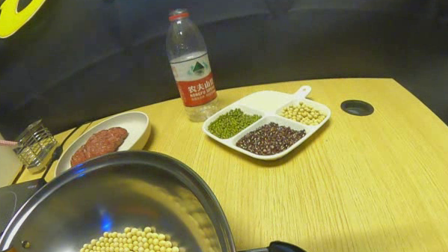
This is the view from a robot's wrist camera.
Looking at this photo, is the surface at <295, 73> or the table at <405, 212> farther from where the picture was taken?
The surface at <295, 73>
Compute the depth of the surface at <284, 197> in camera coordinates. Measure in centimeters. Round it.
About 23 centimeters
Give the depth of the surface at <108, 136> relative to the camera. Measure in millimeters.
About 422 millimeters
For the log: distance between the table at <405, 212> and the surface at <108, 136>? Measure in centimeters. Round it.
About 48 centimeters
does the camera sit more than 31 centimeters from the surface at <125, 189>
No
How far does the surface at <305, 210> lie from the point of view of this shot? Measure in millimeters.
About 205 millimeters
